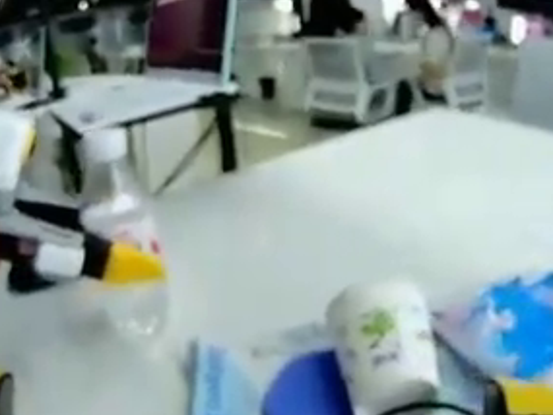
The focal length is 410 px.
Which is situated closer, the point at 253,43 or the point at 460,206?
the point at 460,206

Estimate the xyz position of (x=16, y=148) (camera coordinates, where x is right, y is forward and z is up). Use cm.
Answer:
(-16.8, 22.7, 3.8)

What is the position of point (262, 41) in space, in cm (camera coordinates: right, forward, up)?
(-13.0, 438.9, 187.3)

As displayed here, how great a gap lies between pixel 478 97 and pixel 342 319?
2.900 m

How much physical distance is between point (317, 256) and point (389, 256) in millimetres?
79

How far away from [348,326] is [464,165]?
0.538m

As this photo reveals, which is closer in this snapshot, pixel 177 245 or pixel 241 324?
pixel 241 324

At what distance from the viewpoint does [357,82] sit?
2670 mm

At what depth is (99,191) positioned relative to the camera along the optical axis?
283mm

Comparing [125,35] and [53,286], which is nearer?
[53,286]

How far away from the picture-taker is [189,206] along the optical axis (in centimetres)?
58.4

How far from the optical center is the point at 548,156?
716 mm

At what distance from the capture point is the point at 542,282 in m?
0.303

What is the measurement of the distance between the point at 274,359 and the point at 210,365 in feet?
0.162

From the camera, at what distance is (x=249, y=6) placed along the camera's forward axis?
4.397m

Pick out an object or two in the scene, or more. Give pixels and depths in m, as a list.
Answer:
- cup [383, 346]: 0.227 m

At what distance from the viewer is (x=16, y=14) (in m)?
3.453

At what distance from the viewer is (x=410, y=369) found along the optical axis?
21.2cm
